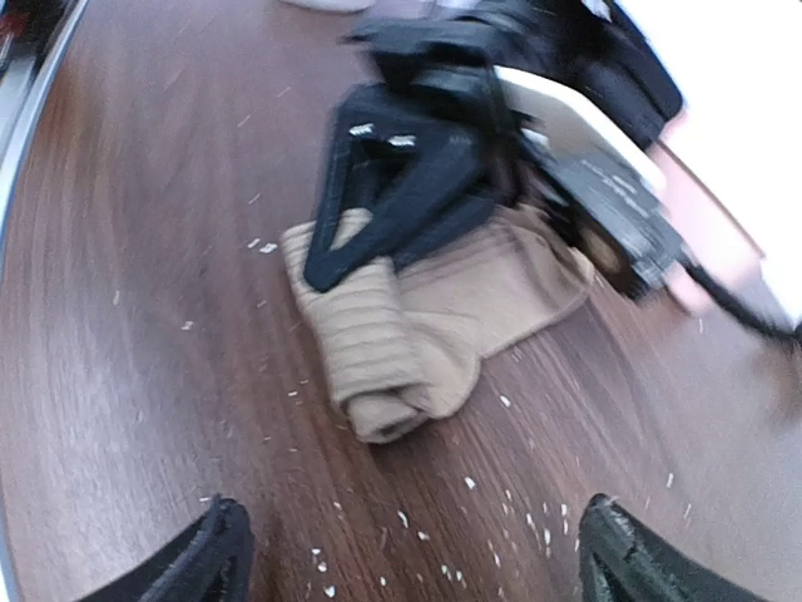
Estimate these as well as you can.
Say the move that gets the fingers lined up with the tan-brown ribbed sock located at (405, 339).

2mm to the left; 17mm up

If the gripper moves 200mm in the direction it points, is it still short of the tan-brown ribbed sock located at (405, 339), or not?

no

